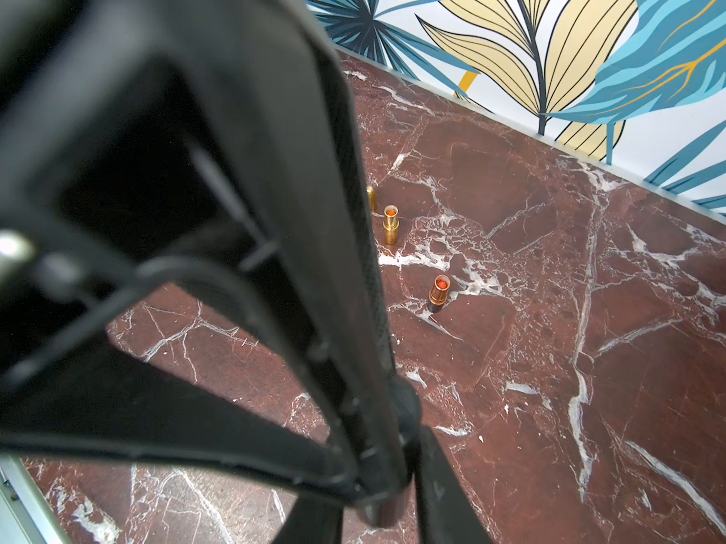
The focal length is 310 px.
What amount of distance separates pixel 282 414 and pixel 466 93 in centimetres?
55.6

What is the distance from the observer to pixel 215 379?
356 mm

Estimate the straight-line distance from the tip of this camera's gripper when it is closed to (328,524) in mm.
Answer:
34

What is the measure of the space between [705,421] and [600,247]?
20.0 centimetres

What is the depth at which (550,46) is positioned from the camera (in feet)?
1.35

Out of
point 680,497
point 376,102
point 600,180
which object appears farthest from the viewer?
point 376,102

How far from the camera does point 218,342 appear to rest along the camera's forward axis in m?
0.37

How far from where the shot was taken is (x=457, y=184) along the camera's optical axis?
1.464 ft

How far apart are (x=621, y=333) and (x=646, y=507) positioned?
6.21 inches

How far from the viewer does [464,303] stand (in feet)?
1.21

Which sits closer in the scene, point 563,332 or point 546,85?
point 563,332

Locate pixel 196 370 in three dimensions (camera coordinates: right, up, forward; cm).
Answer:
(-18.9, -10.5, 36.2)

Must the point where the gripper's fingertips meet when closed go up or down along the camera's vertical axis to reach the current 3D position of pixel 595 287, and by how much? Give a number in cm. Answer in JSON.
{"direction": "up", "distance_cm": 3.2}

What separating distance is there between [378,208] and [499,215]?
0.17 m

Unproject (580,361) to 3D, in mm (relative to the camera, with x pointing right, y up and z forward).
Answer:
(245, -93, 332)

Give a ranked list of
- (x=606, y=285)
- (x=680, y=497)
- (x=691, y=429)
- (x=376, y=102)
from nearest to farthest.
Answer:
(x=680, y=497) → (x=691, y=429) → (x=606, y=285) → (x=376, y=102)

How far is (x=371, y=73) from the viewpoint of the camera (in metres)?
0.57

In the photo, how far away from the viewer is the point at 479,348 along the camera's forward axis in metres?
0.35

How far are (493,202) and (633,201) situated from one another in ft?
0.65

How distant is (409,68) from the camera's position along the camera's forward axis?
1.882 ft

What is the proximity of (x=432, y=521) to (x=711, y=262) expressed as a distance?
53.1 cm

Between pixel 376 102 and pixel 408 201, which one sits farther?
pixel 376 102

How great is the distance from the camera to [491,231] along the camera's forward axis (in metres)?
0.41

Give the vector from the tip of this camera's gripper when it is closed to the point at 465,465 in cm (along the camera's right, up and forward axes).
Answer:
(9.7, -12.9, 20.5)

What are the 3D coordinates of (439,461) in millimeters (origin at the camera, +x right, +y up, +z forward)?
(19, -44, 77)

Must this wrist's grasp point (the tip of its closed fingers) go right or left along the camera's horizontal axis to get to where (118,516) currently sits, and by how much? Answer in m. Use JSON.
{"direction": "left", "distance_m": 0.240}

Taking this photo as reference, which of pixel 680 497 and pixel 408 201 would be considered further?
pixel 408 201
